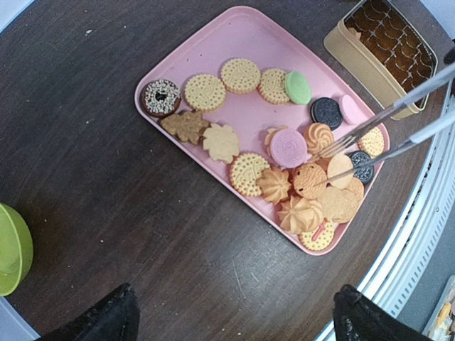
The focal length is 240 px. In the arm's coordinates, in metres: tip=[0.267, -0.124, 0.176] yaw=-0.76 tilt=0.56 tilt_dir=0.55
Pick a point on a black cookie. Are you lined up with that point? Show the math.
Black cookie: pixel (324, 109)
Going straight down, the gripper lands at: (212, 243)
Error right in the picture ≈ 0.141 m
Error up in the picture ≈ 0.163 m
Picture right, in the arm's axes = (cos(yaw), sin(yaw)) = (cos(-0.76), sin(-0.76)) = (0.725, -0.689)
Picture up, in the arm's axes = (-sin(yaw), cos(yaw)) = (0.689, 0.725)
Move = error right × picture right + error up × picture up = 0.141 × (0.725, -0.689) + 0.163 × (0.689, 0.725) = (0.215, 0.021) m
Goal = tip + move = (0.267, -0.124) + (0.215, 0.021) = (0.482, -0.103) m
Distance to move = √(0.215² + 0.021²) = 0.216 m
Lined up (within 0.02 m)? 0.216 ≥ 0.02, so no
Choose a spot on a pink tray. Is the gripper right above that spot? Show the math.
Pink tray: pixel (242, 32)
Going straight down, the gripper lands at: (212, 243)
Error right in the picture ≈ 0.035 m
Error up in the picture ≈ 0.274 m
Picture right, in the arm's axes = (cos(yaw), sin(yaw)) = (cos(-0.76), sin(-0.76)) = (0.725, -0.689)
Picture up, in the arm's axes = (-sin(yaw), cos(yaw)) = (0.689, 0.725)
Move = error right × picture right + error up × picture up = 0.035 × (0.725, -0.689) + 0.274 × (0.689, 0.725) = (0.214, 0.175) m
Goal = tip + move = (0.267, -0.124) + (0.214, 0.175) = (0.481, 0.051) m
Distance to move = √(0.214² + 0.175²) = 0.276 m
Lined up (within 0.02 m)? 0.276 ≥ 0.02, so no
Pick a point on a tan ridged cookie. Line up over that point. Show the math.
Tan ridged cookie: pixel (204, 90)
Going straight down, the gripper lands at: (212, 243)
Error right in the picture ≈ -0.012 m
Error up in the picture ≈ 0.171 m
Picture right, in the arm's axes = (cos(yaw), sin(yaw)) = (cos(-0.76), sin(-0.76)) = (0.725, -0.689)
Picture up, in the arm's axes = (-sin(yaw), cos(yaw)) = (0.689, 0.725)
Move = error right × picture right + error up × picture up = -0.012 × (0.725, -0.689) + 0.171 × (0.689, 0.725) = (0.109, 0.132) m
Goal = tip + move = (0.267, -0.124) + (0.109, 0.132) = (0.376, 0.008) m
Distance to move = √(0.109² + 0.132²) = 0.171 m
Lined up already (within 0.02 m)? 0.171 ≥ 0.02, so no
